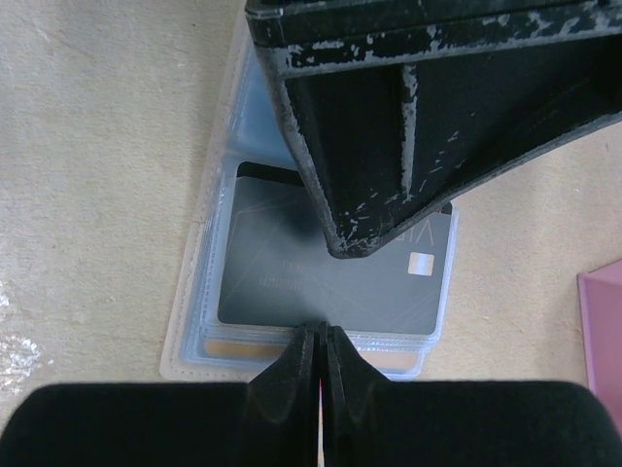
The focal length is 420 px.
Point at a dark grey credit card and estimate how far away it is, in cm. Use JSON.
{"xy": [289, 286], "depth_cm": 15.3}
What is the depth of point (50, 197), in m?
0.136
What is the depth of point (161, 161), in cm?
14.6
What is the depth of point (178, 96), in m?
0.145
